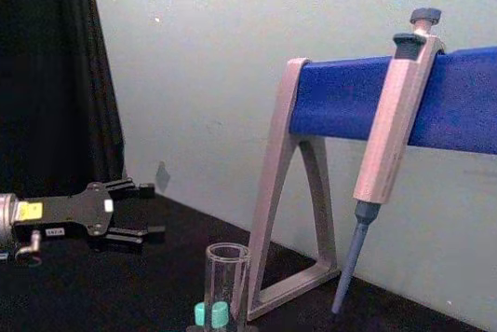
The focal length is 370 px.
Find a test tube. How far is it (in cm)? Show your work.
Position in the image: (231, 271)
Edges: (204, 326), (244, 328)
Apparent size = sqrt((244 - 204)**2 + (328 - 326)**2) = 40 px
True size ~ 1.5 cm
Distance = focal length * true size / apparent size = 370 * 1.5 / 40 = 13.9 cm
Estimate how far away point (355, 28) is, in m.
0.416
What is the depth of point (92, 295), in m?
0.480
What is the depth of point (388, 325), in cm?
39.4
